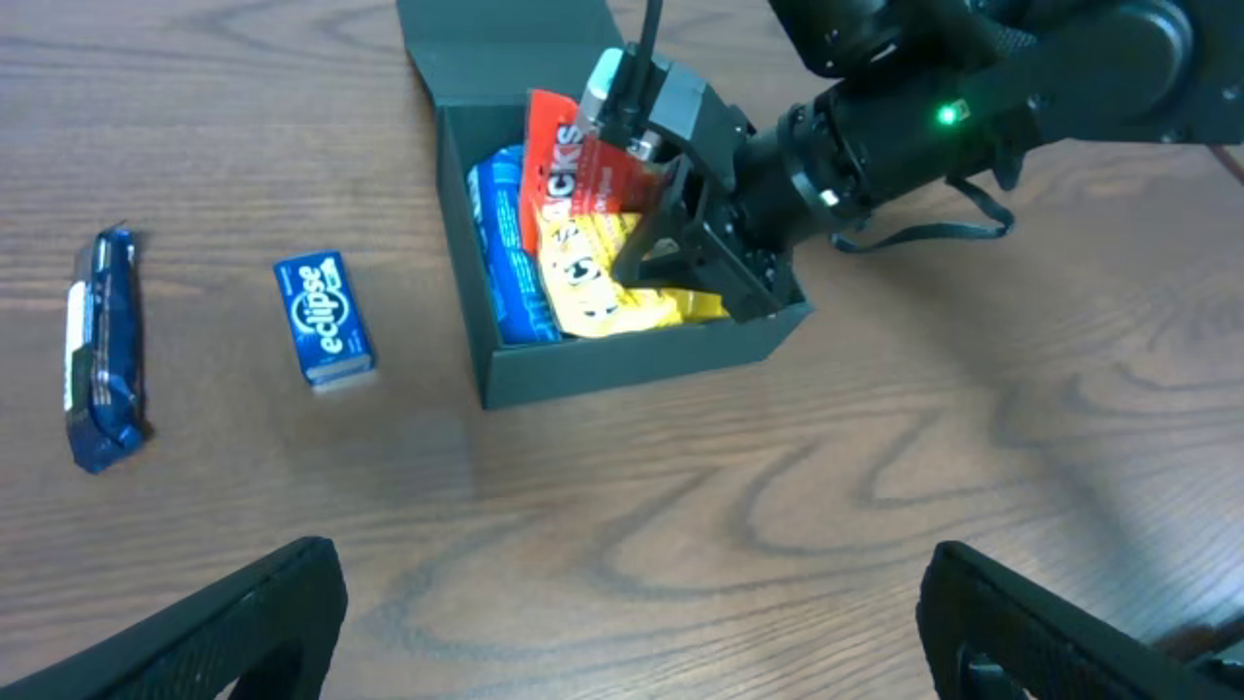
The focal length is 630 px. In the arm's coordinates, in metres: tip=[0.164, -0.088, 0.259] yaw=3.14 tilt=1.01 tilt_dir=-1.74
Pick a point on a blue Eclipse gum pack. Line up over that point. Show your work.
Blue Eclipse gum pack: pixel (321, 310)
Going straight down, the gripper lands at: (490, 676)
Gap right in the picture: about -0.122 m
Gap up in the picture: about 0.190 m
Picture right, in the arm's axes = (cos(yaw), sin(yaw)) = (cos(3.14), sin(3.14)) = (-1.000, 0.002)
Picture up, in the arm's axes = (-sin(yaw), cos(yaw)) = (-0.002, -1.000)
Move = gap right * picture right + gap up * picture up = -0.122 * (-1.000, 0.002) + 0.190 * (-0.002, -1.000) = (0.122, -0.190) m
Goal = tip + move = (0.164, -0.088) + (0.122, -0.190) = (0.286, -0.278) m
Length of the move = sqrt(0.122^2 + (-0.190)^2) = 0.226 m
Lined up before moving (within 0.02 m)? 0.226 >= 0.02, so no
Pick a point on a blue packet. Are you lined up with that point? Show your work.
Blue packet: pixel (102, 314)
Going straight down, the gripper lands at: (490, 676)
Gap right in the picture: about -0.230 m
Gap up in the picture: about 0.169 m
Picture right, in the arm's axes = (cos(yaw), sin(yaw)) = (cos(3.14), sin(3.14)) = (-1.000, 0.002)
Picture up, in the arm's axes = (-sin(yaw), cos(yaw)) = (-0.002, -1.000)
Move = gap right * picture right + gap up * picture up = -0.230 * (-1.000, 0.002) + 0.169 * (-0.002, -1.000) = (0.230, -0.169) m
Goal = tip + move = (0.164, -0.088) + (0.230, -0.169) = (0.394, -0.257) m
Length of the move = sqrt(0.230^2 + (-0.169)^2) = 0.285 m
Lined up (within 0.02 m)? 0.285 >= 0.02, so no
